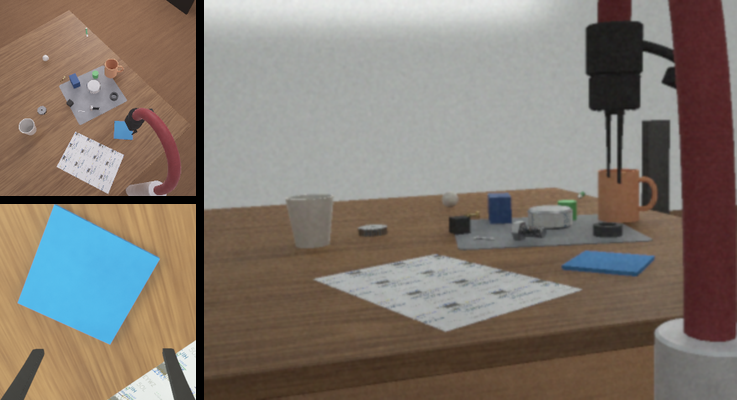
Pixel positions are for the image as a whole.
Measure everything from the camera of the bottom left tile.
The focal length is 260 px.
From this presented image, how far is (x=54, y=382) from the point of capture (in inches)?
12.20

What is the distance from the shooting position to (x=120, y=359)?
0.944 ft

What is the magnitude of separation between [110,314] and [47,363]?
0.322 ft

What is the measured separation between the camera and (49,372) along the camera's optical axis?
305 mm

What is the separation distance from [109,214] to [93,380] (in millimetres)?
184

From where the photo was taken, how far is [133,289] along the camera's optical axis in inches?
9.72

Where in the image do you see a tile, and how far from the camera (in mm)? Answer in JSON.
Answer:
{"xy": [85, 276], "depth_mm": 247}

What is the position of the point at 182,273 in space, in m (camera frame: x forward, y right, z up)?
(0.241, 0.080, 0.027)

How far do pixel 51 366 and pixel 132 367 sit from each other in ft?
0.304

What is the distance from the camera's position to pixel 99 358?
290mm

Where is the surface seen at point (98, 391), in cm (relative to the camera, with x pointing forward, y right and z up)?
(30.9, 0.0, -10.6)

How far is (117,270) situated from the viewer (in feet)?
0.791

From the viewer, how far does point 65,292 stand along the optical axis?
25.6cm

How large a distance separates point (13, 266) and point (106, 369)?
14.9cm

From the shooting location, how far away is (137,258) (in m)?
0.235
